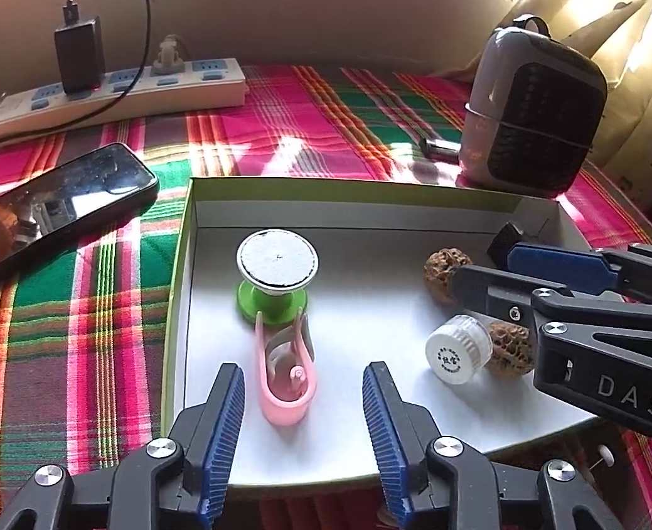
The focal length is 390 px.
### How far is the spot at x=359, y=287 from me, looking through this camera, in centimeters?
I'd say 19.9 cm.

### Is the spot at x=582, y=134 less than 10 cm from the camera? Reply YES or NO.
NO.

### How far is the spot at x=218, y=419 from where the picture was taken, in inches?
I'd say 3.5 in.

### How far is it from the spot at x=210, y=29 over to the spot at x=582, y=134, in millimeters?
Around 417 mm, point to point.

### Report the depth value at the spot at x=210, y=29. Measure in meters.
Around 0.396 m.

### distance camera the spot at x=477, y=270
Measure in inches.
The spot at x=477, y=270 sits about 5.8 in away.

